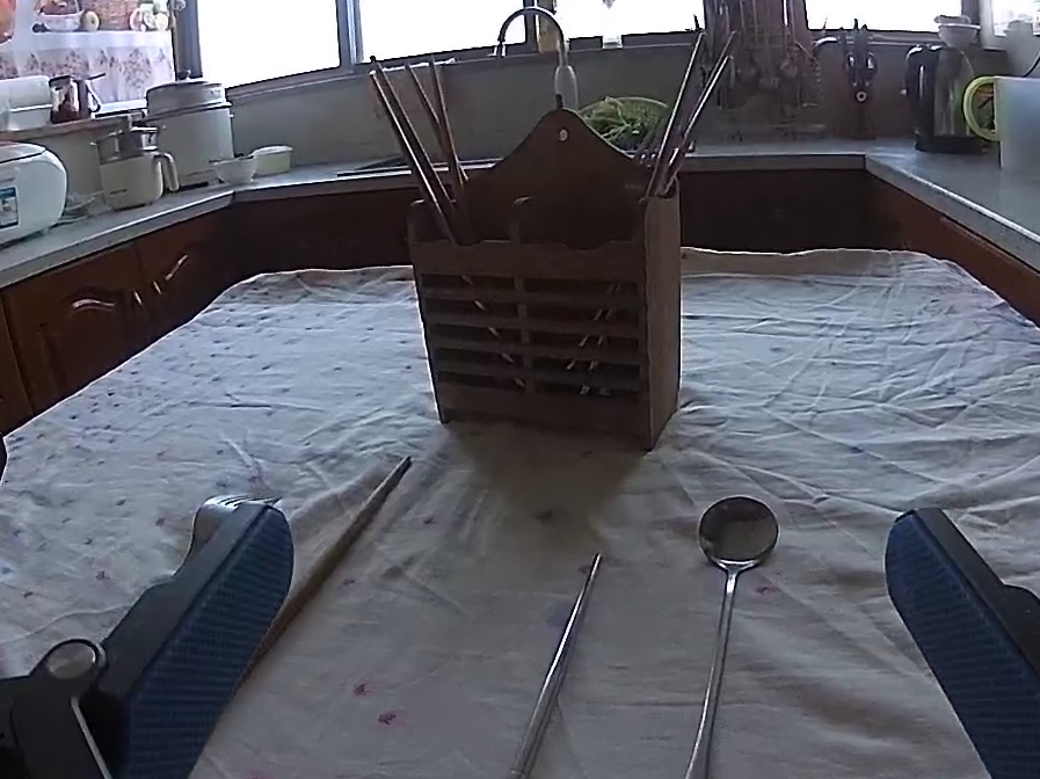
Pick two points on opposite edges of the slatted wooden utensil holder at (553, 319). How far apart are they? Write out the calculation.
True size ~ 19.0 cm
Edges: (545, 116), (545, 426)
Apparent size = 426 - 116 = 310 px
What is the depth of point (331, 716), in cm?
21.1
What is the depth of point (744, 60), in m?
1.654
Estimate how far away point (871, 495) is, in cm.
32.2
